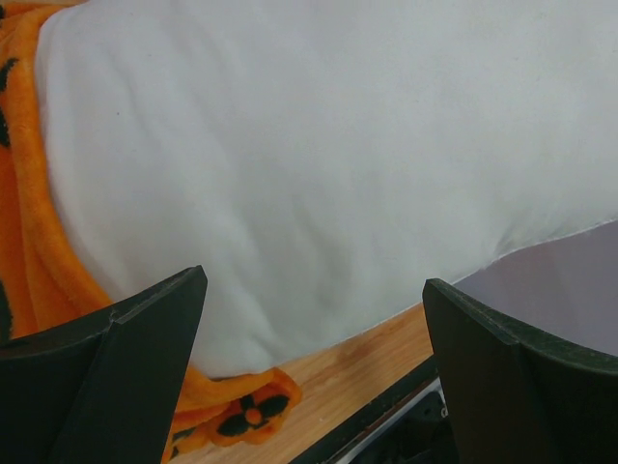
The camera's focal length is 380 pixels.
hand lateral shift for the pillow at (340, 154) = Right by 1.2 cm.
viewer distance to the pillow = 19.1 cm.
